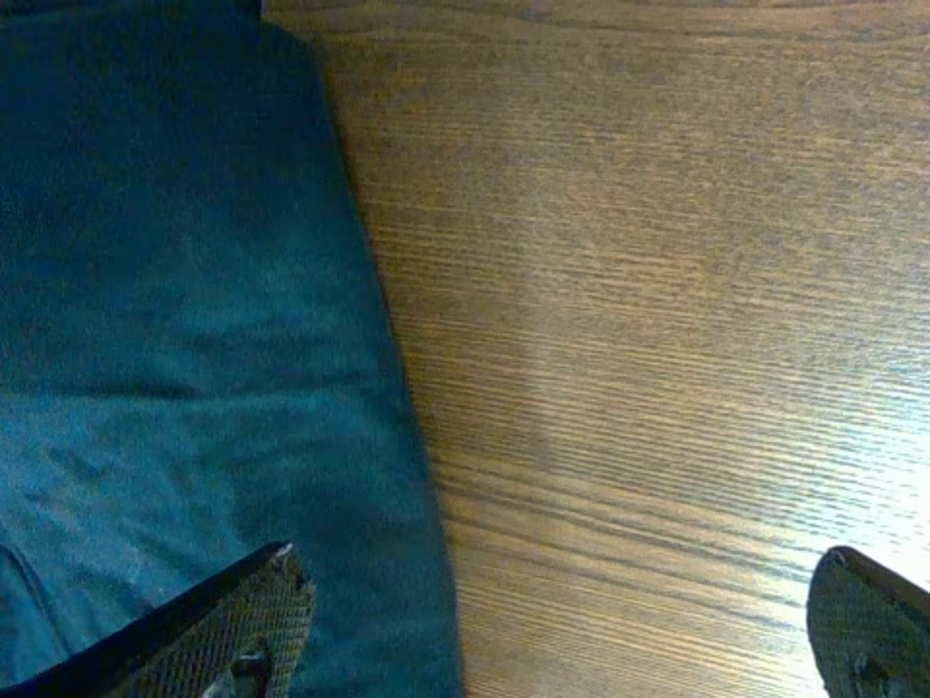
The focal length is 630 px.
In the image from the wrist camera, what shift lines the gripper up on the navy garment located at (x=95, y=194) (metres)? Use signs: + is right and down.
-0.14, -0.04
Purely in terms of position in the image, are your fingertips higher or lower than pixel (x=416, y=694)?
higher
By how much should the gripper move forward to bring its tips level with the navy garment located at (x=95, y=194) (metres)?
0.12
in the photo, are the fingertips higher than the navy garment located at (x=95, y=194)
no
